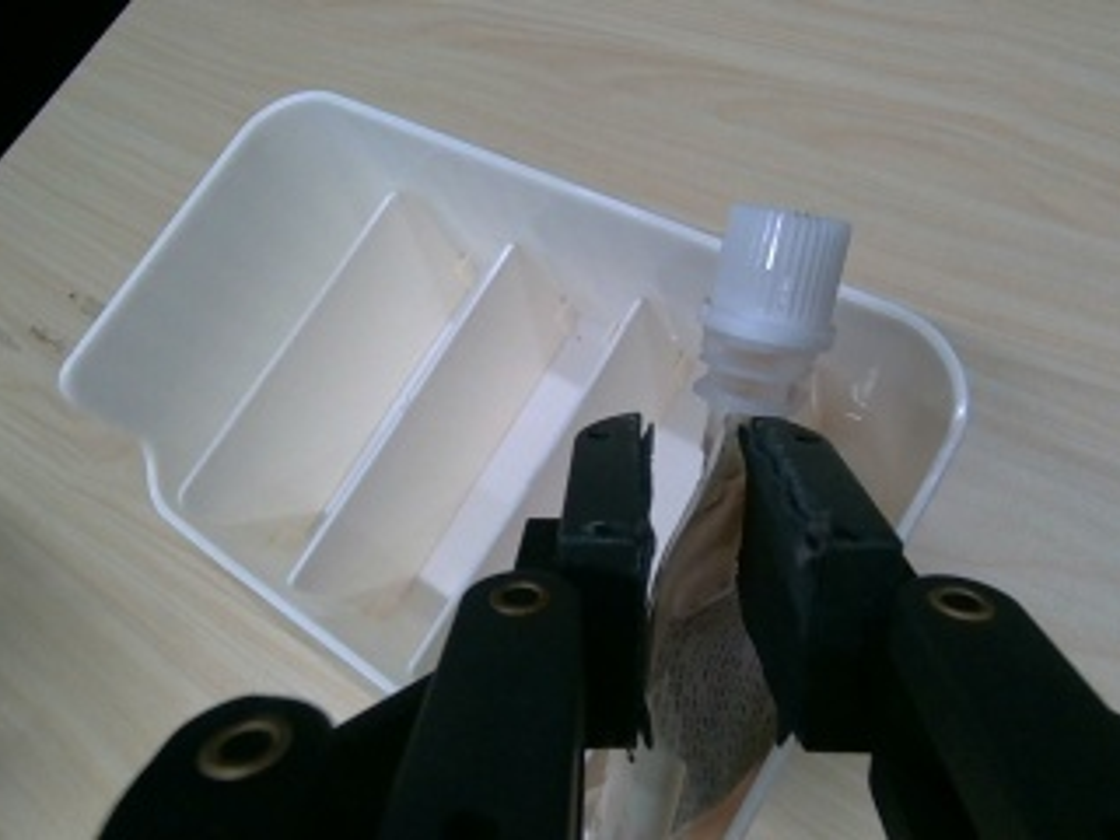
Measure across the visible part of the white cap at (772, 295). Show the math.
Actual size ≈ 1.8 cm
Endpoints: (764, 345), (788, 211)
Apparent size = √((788 - 764)² + (345 - 211)²) = 136 px
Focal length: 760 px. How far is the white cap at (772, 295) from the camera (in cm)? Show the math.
Distance = focal length · actual size / apparent size = 760 · 1.8 / 136 = 10.1 cm
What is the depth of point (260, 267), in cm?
25.9
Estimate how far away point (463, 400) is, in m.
0.251
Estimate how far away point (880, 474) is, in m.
0.227
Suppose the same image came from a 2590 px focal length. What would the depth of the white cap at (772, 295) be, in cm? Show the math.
Distance = focal length · actual size / apparent size = 2590 · 1.8 / 136 = 34.3 cm
